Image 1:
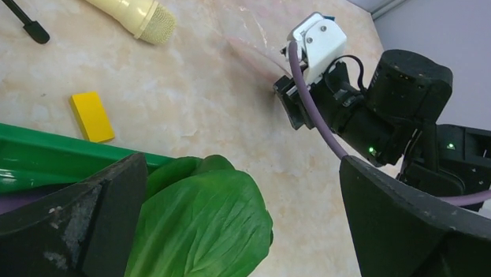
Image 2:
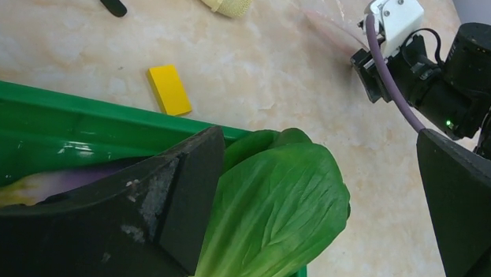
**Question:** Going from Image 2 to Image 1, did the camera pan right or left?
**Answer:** right

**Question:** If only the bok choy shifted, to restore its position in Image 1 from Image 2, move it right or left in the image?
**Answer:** left

